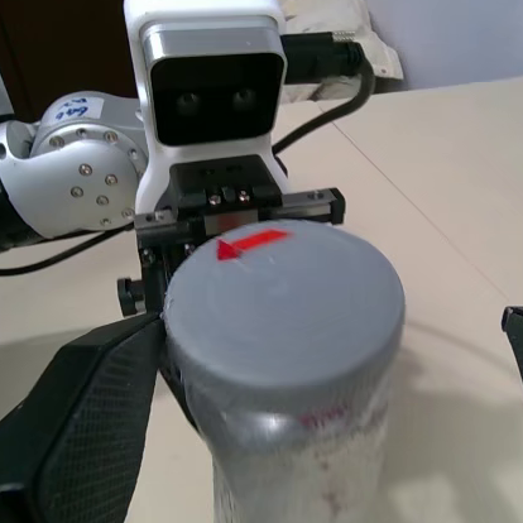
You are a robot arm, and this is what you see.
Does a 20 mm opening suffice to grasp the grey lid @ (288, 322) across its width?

no

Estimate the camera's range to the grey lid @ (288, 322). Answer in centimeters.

9.3 cm

